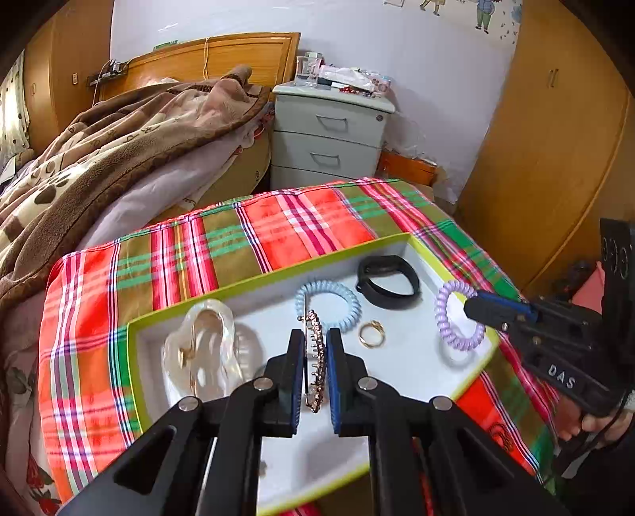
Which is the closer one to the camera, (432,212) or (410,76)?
(432,212)

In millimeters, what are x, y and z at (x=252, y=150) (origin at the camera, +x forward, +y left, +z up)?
(714, 202, 404)

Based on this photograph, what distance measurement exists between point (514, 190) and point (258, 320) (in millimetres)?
1102

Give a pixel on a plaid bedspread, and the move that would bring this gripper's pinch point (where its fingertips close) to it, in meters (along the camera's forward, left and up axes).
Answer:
[286, 226], offset (0.136, 0.030, 0.086)

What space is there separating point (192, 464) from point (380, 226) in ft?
0.985

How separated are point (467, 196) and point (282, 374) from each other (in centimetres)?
144.9

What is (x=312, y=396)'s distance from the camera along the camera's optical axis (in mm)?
107

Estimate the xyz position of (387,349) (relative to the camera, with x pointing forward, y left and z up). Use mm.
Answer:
(190, -61, -64)

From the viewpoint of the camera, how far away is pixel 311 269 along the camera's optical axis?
0.206 m

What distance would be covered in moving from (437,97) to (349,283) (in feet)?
4.076

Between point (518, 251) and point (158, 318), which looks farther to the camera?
point (518, 251)

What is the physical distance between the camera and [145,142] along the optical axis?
379mm

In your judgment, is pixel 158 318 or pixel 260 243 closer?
pixel 158 318

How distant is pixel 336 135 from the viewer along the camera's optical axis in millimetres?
734

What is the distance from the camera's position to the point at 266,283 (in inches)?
7.49

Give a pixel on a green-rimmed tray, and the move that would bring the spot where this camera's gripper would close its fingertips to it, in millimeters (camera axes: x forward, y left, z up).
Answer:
(397, 242), offset (111, -86, 67)

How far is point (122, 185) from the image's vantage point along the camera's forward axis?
319 millimetres

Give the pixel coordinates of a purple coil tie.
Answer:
[456, 317]

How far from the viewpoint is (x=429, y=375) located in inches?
7.00

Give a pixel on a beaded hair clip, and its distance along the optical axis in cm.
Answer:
[315,357], 11.5 cm

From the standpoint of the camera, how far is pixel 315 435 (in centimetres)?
14.0
